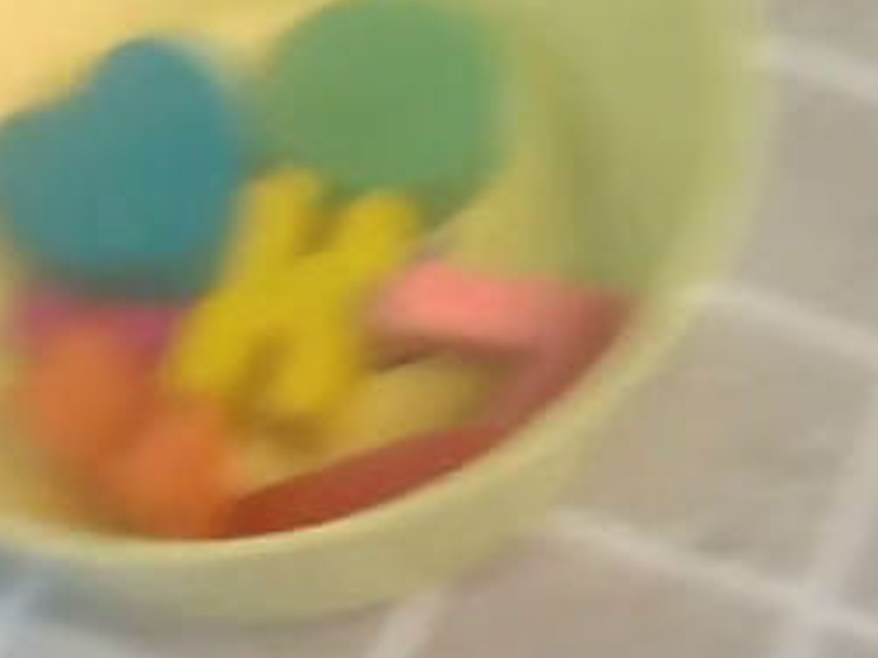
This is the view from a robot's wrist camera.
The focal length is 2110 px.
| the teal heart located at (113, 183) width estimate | 3 cm |
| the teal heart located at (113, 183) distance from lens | 27 cm |
